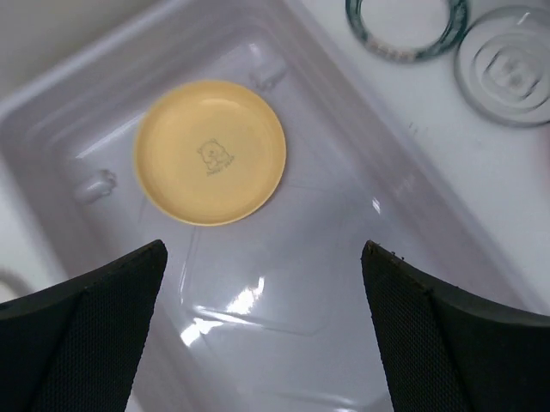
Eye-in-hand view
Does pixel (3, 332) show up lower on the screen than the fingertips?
Yes.

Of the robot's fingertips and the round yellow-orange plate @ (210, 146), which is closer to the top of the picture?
The round yellow-orange plate @ (210, 146) is nearer the top of the picture than the robot's fingertips.

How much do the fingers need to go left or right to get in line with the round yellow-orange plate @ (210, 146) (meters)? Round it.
Looks like 0.08 m to the left.

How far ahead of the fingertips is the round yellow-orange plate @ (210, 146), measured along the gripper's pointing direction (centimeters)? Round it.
28 cm more.

